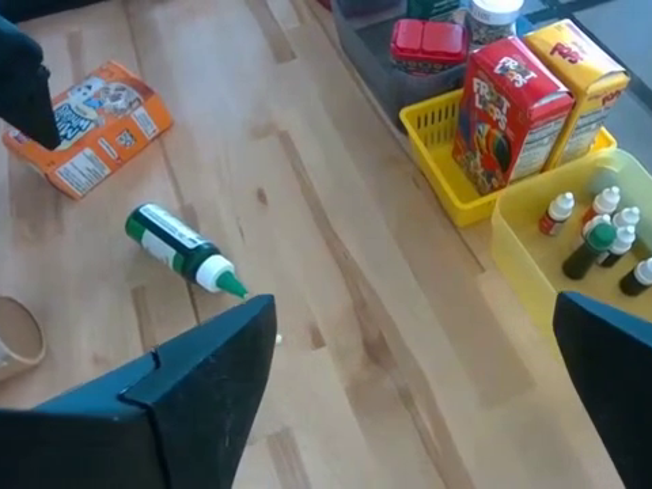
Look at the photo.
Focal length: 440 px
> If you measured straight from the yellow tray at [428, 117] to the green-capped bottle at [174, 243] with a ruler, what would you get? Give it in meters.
0.238
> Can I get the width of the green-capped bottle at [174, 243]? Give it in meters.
0.033
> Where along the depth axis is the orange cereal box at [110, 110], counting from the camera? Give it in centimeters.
40.0
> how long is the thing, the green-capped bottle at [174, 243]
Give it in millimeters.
117
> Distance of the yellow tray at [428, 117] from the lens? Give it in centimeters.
39.5
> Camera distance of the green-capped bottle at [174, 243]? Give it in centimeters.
34.5
